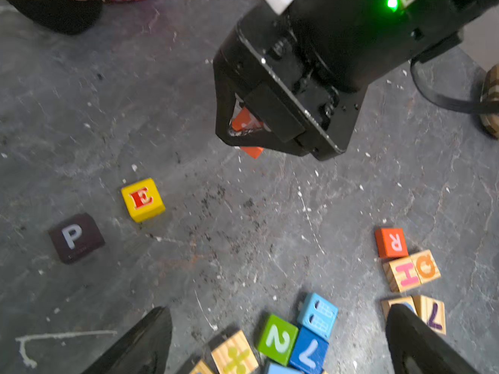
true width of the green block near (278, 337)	29 mm.
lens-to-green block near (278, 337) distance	224 mm.
